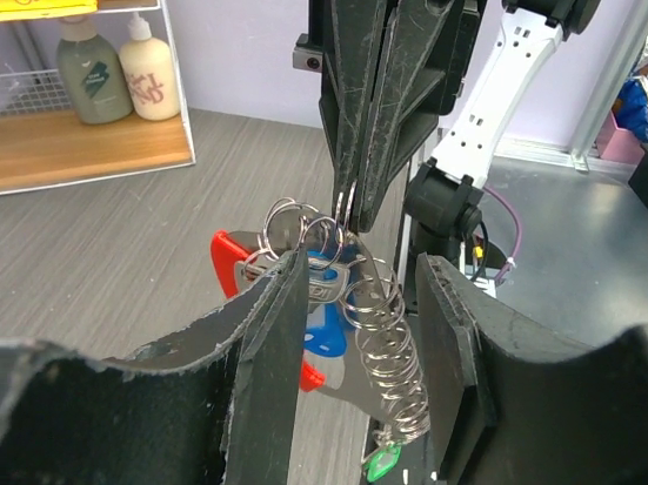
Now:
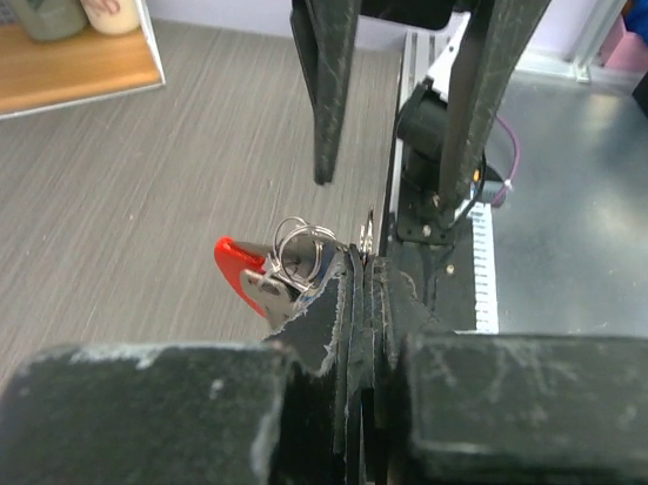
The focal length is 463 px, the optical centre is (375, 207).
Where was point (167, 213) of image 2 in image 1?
[186, 277]
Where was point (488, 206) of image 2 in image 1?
[492, 281]
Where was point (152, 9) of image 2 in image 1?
[190, 100]
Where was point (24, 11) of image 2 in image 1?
[80, 98]
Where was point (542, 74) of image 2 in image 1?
[542, 163]
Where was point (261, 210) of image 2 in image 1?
hidden
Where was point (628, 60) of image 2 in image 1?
[622, 153]
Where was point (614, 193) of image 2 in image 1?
[615, 273]
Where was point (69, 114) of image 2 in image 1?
[106, 186]
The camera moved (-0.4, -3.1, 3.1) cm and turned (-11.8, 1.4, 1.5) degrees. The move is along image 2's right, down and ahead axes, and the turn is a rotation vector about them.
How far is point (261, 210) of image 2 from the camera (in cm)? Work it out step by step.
In image 1: hidden, so can't triangulate
Depth ≈ 55.4 cm
